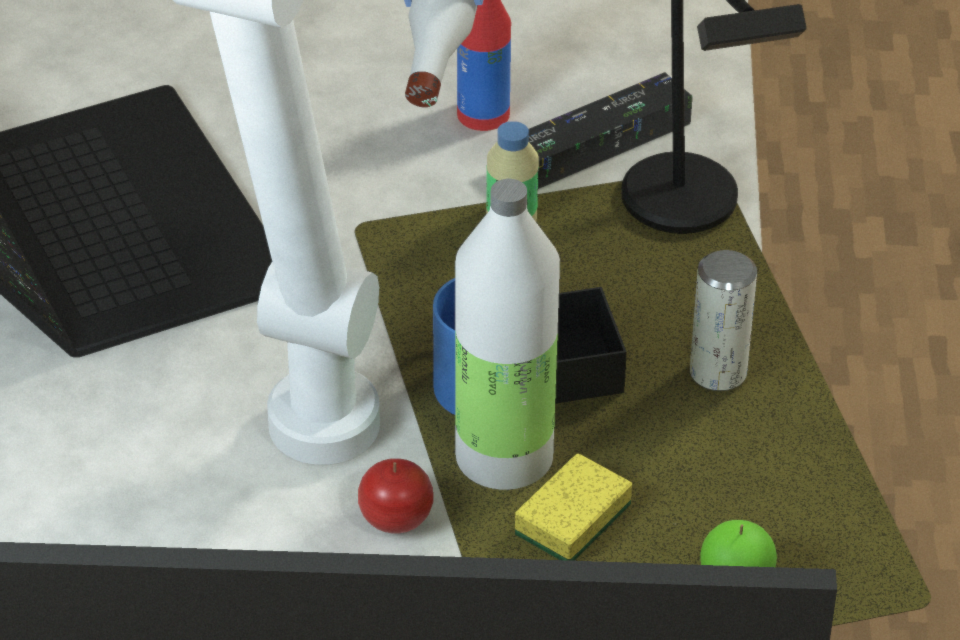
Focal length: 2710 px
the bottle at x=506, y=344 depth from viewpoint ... 2.3m
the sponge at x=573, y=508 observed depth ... 2.4m
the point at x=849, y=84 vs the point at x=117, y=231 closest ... the point at x=117, y=231
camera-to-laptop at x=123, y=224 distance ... 2.6m
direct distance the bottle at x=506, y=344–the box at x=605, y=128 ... 0.5m
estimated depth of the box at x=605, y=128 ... 2.7m
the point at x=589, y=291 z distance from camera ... 2.5m
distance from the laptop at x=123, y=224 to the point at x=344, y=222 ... 0.2m
